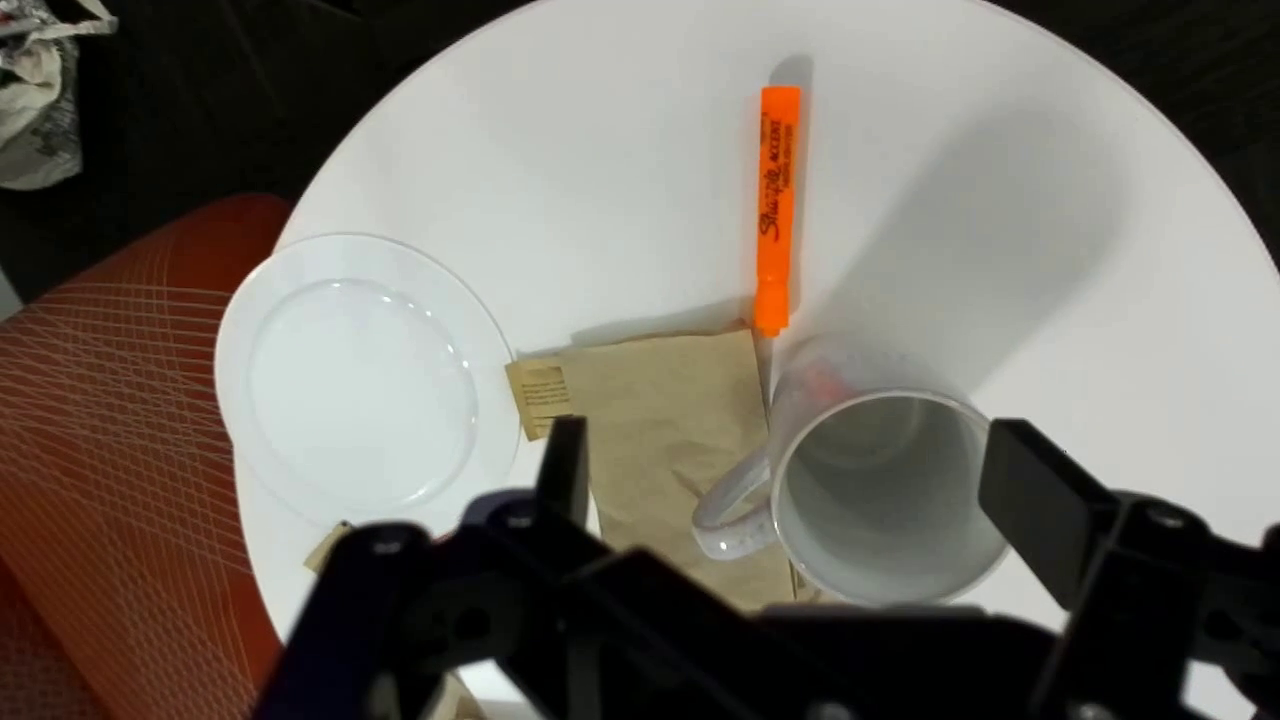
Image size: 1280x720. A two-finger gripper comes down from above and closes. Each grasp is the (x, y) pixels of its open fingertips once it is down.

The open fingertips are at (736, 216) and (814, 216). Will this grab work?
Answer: Yes

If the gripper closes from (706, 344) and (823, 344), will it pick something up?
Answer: No

